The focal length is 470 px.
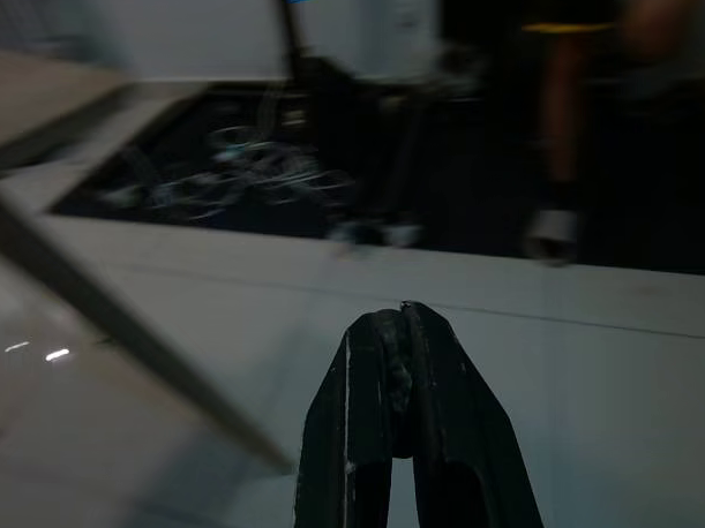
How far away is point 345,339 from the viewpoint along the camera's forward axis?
0.322ft

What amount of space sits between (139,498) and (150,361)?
0.481m

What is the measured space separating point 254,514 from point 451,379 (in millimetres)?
912

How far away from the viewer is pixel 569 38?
0.926 meters

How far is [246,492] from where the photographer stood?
88.0cm

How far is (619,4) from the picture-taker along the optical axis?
854mm

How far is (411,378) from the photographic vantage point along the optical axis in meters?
0.080

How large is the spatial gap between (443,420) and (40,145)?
1.343ft

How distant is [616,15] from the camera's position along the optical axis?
86.3cm

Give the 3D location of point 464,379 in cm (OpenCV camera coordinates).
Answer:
(1.8, 1.9, 7.6)

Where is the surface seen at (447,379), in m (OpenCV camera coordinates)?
(0.015, 0.018, 0.075)

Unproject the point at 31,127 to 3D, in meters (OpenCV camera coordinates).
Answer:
(-0.253, -0.108, 0.369)

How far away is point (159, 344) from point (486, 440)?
0.589 meters

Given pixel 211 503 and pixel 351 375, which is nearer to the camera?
pixel 351 375

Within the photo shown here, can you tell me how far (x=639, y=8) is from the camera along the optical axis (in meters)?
0.790

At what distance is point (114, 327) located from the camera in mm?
538

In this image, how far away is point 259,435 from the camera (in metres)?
0.817
